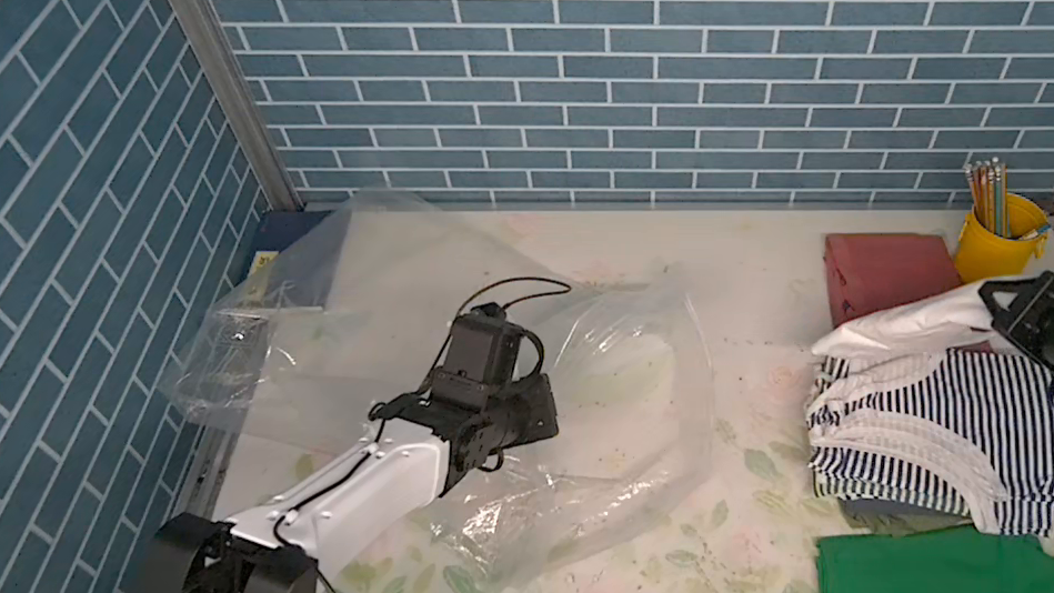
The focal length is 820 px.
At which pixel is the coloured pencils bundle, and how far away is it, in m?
(987, 178), 1.043 m
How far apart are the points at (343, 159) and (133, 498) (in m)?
0.529
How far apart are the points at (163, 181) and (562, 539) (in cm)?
62.5
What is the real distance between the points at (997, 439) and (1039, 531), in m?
0.103
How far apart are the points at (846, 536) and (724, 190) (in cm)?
55.1
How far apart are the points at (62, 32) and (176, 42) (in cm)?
18.9
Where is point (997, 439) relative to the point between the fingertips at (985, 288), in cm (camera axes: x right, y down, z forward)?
6.1, 16.8, 11.5
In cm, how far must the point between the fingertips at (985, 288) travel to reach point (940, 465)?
21.9
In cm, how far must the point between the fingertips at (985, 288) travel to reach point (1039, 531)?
27.5
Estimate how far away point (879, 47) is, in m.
1.055
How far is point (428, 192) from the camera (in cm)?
122.4
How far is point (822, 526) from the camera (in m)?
0.918
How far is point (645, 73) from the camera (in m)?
1.087
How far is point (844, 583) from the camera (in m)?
0.848
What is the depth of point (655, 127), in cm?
115.4
